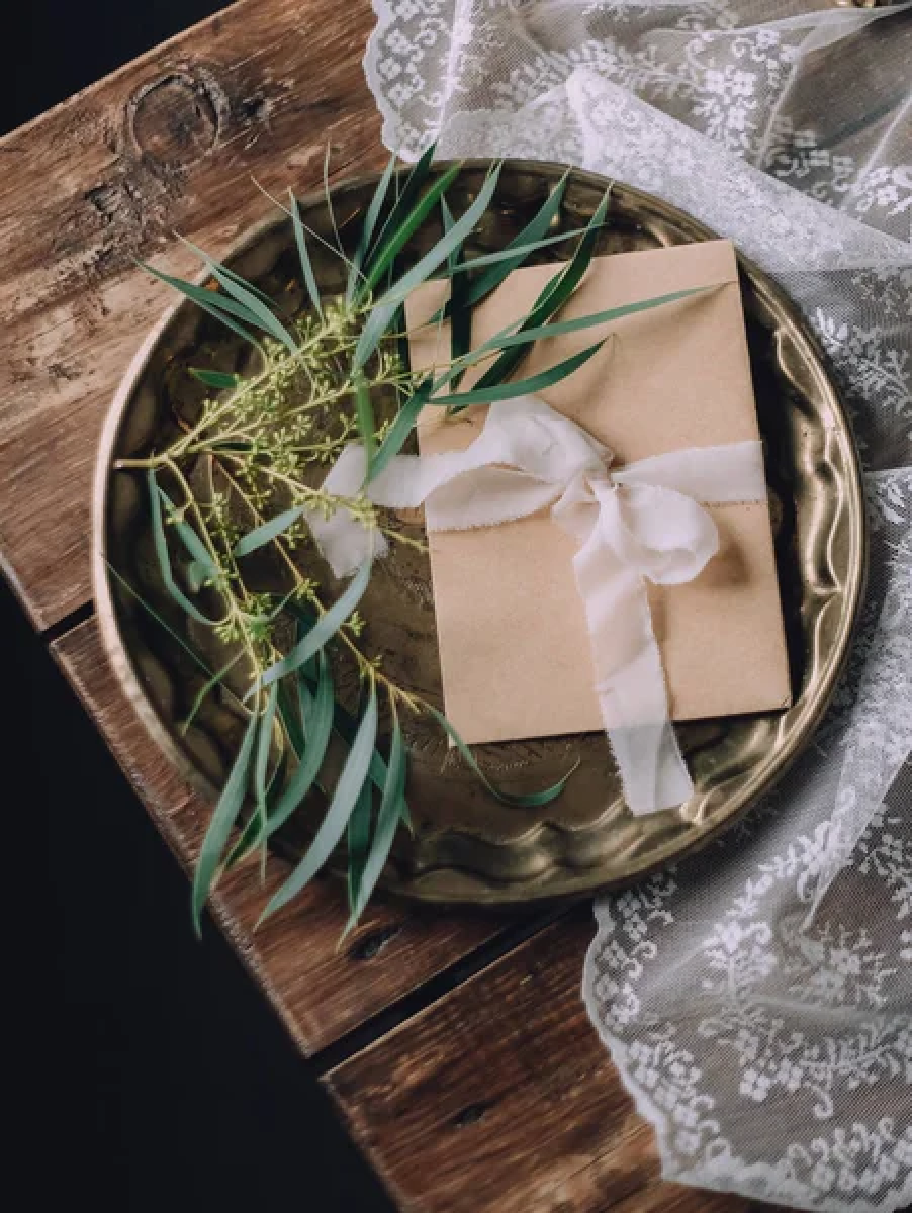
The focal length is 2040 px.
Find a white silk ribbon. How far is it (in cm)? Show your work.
Pixel: (603, 563)
Edge pixels: (348, 445), (692, 785)
Span in the image = √((692 − 348)² + (785 − 445)²) = 484 px
Physical span ≈ 18.8 cm
Depth = focal length × physical span ÷ span in the image = 2040 × 18.8 ÷ 484 = 79.2 cm
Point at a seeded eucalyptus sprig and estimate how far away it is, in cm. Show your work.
Pixel: (284, 494)
Edge pixels: (199, 924), (429, 148)
Span in the image = √((429 − 199)² + (924 − 148)²) = 809 px
Physical span ≈ 31.4 cm
Depth = focal length × physical span ÷ span in the image = 2040 × 31.4 ÷ 809 = 79.2 cm
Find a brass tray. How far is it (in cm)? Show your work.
Pixel: (403, 587)
Edge pixels: (100, 520), (846, 641)
Span in the image = √((846 − 100)² + (641 − 520)²) = 756 px
Physical span ≈ 29.5 cm
Depth = focal length × physical span ÷ span in the image = 2040 × 29.5 ÷ 756 = 79.6 cm
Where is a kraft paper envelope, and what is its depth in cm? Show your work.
Pixel: (534, 556)
Edge pixels: (575, 730), (648, 253)
Span in the image = √((648 − 575)² + (730 − 253)²) = 483 px
Physical span ≈ 19.0 cm
Depth = focal length × physical span ÷ span in the image = 2040 × 19.0 ÷ 483 = 80.2 cm
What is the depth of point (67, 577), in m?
0.833
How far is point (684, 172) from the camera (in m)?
0.834
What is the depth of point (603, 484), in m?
0.794
